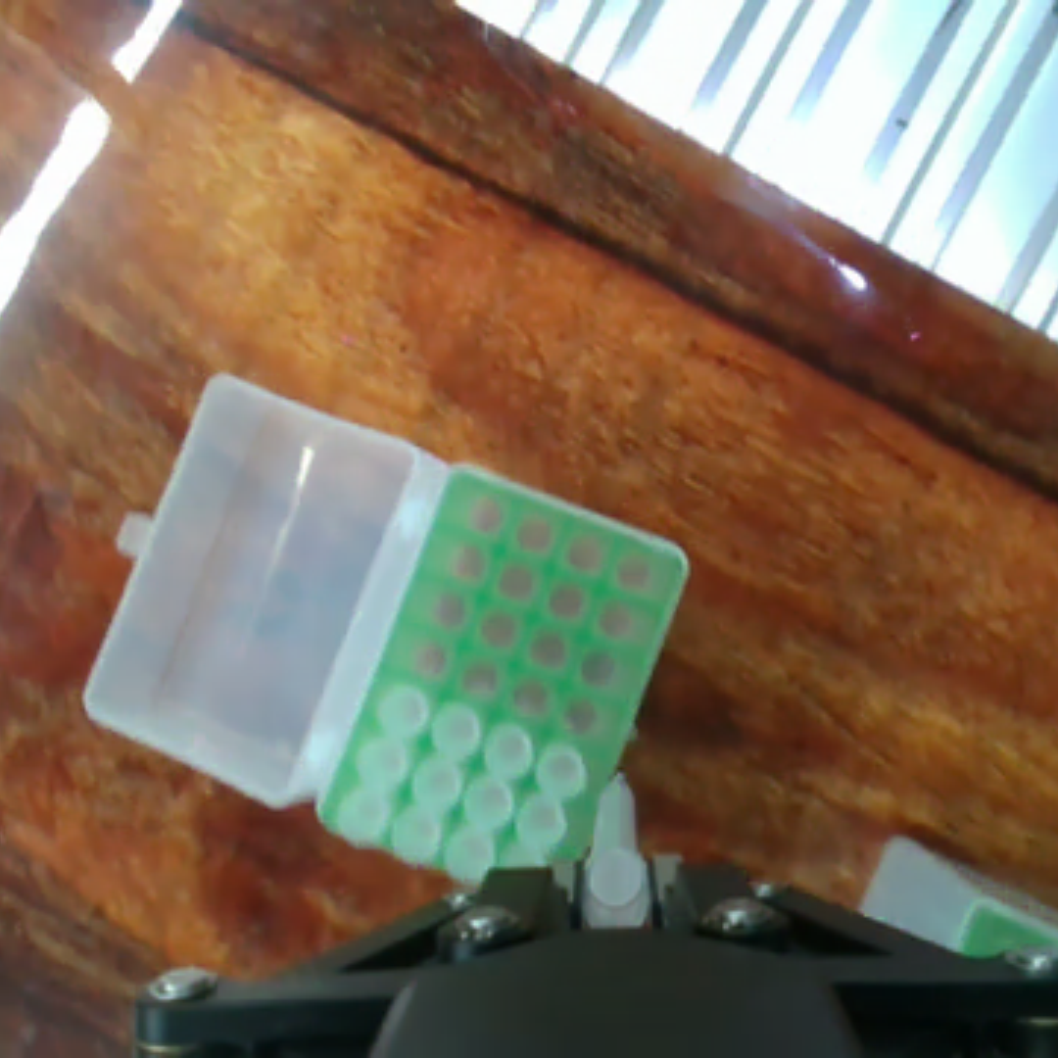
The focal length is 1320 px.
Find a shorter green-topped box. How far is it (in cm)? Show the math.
Position in the image: (389, 630)
Edge pixels: (312, 797), (440, 465)
Size in the image = √((440 − 312)² + (797 − 465)²) = 356 px
Real size ≈ 11.8 cm
Depth = focal length × real size / size in the image = 1320 × 11.8 / 356 = 43.8 cm
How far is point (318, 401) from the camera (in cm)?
56.7
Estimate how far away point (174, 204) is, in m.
0.57
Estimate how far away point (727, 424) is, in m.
0.58
